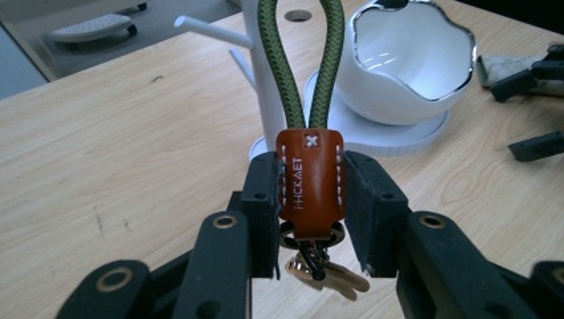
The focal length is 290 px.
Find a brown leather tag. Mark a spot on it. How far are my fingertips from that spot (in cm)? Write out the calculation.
Where the fingertips would meet: pixel (308, 176), depth ≈ 11.2 cm
Brown leather tag: pixel (310, 149), depth ≈ 9.2 cm
Forward = object depth − fingertip depth = 9.2 − 11.2 = -2.0 cm
Right of the fingertips ≈ -0.1 cm
Down from the fingertips ≈ -1.0 cm
Straight-line distance = √(forward² + right² + down²) = √((-2.0)² + (-0.1)² + (-1.0)²) = 2.2 cm
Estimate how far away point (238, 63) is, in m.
0.239
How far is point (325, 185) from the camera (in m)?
0.091
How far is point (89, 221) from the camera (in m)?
0.264
